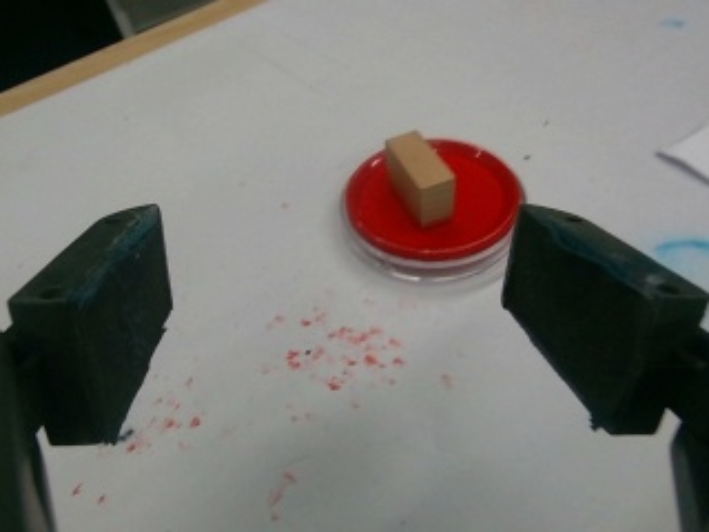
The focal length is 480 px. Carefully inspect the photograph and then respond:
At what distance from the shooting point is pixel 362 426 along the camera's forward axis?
6.58 inches

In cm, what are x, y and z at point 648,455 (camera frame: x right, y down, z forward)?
(8.9, 5.8, 15.5)

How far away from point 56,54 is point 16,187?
5.023 feet

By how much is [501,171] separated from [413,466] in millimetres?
134

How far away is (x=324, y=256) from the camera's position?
0.720 ft

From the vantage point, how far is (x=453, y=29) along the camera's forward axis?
1.118ft

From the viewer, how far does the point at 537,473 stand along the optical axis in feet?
0.504

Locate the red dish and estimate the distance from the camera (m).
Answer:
(446, 227), 0.204 m

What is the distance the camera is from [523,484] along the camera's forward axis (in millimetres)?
152

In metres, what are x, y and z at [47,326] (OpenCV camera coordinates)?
(-0.045, 0.009, 0.067)

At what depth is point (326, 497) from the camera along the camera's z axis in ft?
0.502

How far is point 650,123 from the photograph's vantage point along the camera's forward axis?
25.4 cm

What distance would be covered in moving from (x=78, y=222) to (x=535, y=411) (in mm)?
241

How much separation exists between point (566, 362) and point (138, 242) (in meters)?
0.084

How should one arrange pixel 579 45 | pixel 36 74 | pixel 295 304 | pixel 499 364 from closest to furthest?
pixel 499 364 → pixel 295 304 → pixel 579 45 → pixel 36 74

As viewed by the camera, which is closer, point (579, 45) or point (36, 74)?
point (579, 45)

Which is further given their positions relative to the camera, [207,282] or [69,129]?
[69,129]

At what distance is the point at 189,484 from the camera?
0.158m
